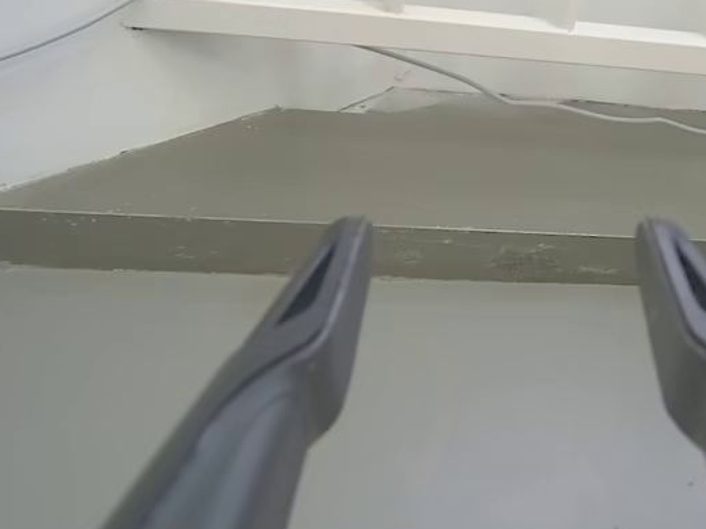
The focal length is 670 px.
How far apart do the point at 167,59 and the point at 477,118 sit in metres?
0.391

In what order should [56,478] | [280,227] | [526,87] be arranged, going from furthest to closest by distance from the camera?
[526,87] → [280,227] → [56,478]

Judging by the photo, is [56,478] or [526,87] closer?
[56,478]

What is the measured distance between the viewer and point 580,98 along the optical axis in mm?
939

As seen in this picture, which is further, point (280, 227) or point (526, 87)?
point (526, 87)

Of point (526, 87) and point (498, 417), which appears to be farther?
point (526, 87)

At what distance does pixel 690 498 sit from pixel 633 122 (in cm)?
53.7

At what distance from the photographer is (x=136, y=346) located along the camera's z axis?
0.690 metres

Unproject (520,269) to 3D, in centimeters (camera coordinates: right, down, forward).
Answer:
(18.7, 0.6, 73.4)

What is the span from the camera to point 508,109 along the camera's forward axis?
0.907 m

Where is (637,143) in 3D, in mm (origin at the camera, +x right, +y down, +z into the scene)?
(383, -164, 848)

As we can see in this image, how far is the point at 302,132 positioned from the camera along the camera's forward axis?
848 mm

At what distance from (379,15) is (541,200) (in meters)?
0.274

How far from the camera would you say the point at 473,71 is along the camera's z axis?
35.92 inches

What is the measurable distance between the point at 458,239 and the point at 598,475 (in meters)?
0.275

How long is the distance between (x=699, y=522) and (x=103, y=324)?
58.0cm

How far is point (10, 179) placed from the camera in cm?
73.6

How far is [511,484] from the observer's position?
0.571 metres

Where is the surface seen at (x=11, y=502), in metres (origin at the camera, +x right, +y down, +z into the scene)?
(-0.258, 0.181, 0.574)

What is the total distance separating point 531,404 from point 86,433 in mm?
390

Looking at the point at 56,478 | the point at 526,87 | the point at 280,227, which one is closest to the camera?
the point at 56,478

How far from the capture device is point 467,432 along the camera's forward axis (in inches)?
24.04

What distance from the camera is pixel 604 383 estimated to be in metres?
0.645
